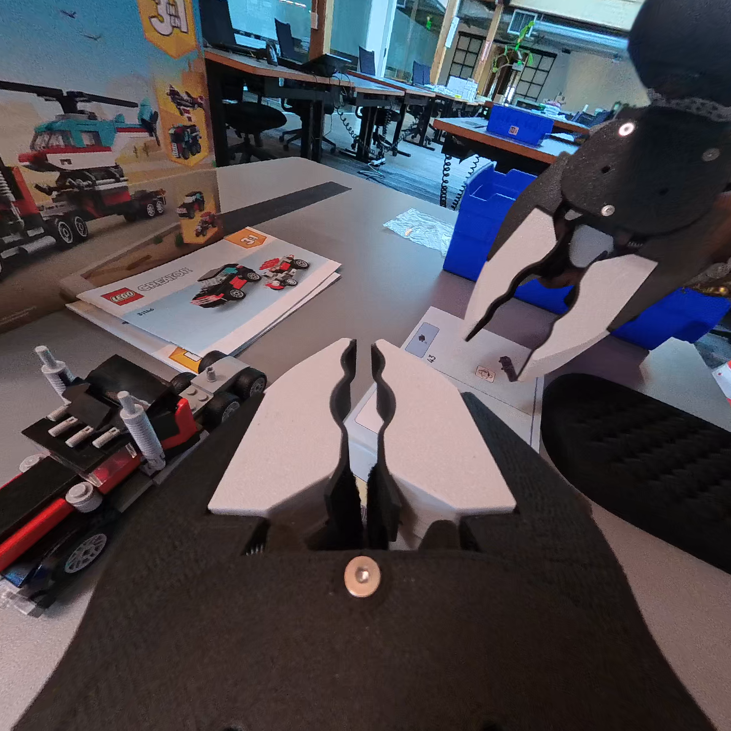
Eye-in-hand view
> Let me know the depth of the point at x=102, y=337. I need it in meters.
0.214
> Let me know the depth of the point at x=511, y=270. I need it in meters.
0.200
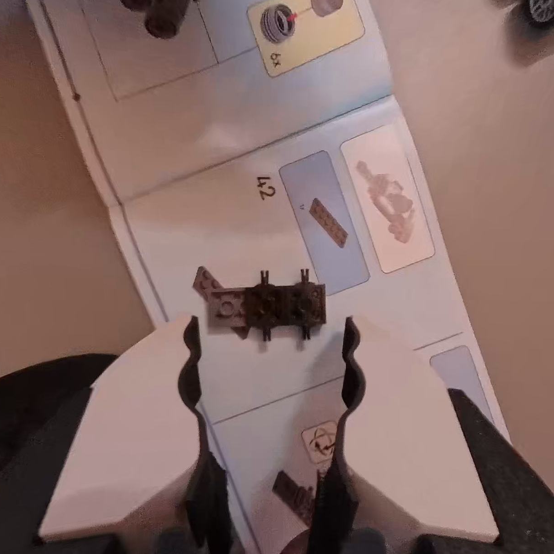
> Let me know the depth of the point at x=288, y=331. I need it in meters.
0.155
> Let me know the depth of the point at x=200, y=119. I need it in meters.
0.165
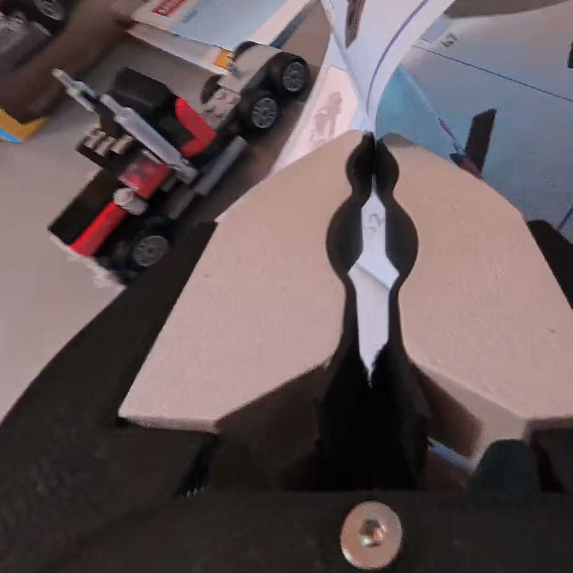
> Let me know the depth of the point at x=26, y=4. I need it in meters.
0.300
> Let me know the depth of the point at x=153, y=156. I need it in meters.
0.219
